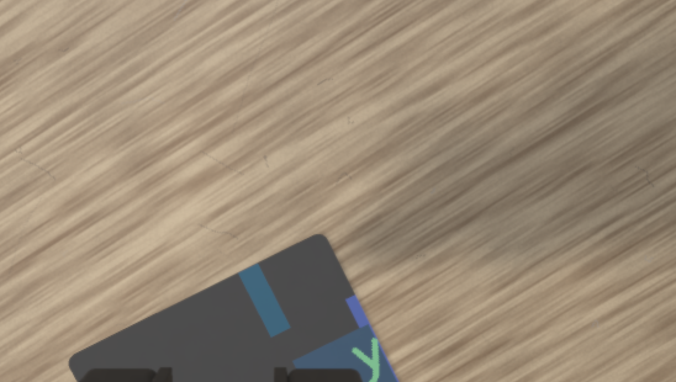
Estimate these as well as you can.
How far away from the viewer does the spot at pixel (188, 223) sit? 20.2 centimeters
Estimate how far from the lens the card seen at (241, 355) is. 20.5 centimeters
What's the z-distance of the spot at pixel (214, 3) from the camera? 19.8 centimeters
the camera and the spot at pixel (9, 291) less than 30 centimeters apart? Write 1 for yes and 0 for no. 1
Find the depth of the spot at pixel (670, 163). 21.3 centimeters
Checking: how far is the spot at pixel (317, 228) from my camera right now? 20.5 centimeters
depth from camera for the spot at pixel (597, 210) 21.2 centimeters
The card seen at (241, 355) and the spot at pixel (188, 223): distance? 4.2 centimeters
